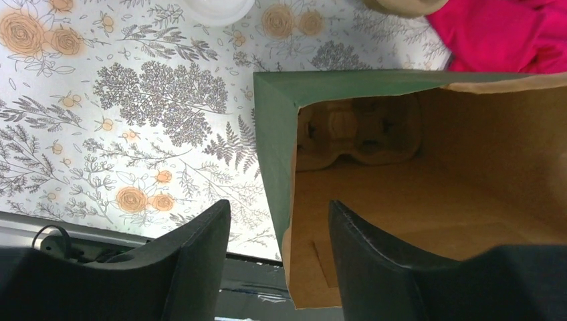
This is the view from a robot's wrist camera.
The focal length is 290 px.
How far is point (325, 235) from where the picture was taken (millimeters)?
218 mm
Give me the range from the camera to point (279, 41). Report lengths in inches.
14.0 in
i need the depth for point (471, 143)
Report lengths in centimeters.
28.3 cm
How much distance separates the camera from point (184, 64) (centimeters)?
34.7 cm
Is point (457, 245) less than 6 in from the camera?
no
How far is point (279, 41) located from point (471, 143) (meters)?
0.245 m
